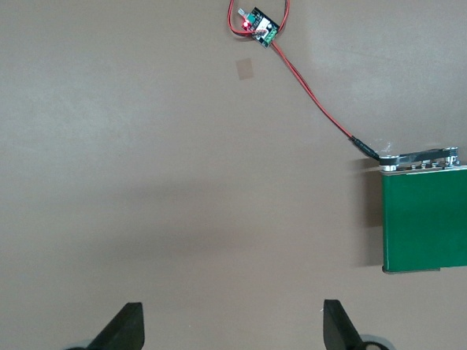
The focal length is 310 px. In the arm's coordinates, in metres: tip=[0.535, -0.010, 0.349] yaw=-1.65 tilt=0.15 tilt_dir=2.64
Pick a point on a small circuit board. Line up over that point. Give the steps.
Small circuit board: pixel (256, 21)
Spot straight below the gripper: (261, 182)
Gap right in the image ~ -0.003 m
Gap up in the image ~ 0.247 m
Image right, in the arm's axes = (cos(yaw), sin(yaw)) = (cos(-1.65), sin(-1.65)) = (-0.079, -0.997)
Image up, in the arm's axes = (-sin(yaw), cos(yaw)) = (0.997, -0.079)
Move = gap right * image right + gap up * image up = -0.003 * (-0.079, -0.997) + 0.247 * (0.997, -0.079) = (0.246, -0.017) m
Target = tip + move = (0.535, -0.010) + (0.246, -0.017) = (0.781, -0.027) m
Distance to move = sqrt(0.246**2 + (-0.017)**2) = 0.247 m
Lined up to begin with (within 0.02 m)? 0.247 >= 0.02, so no
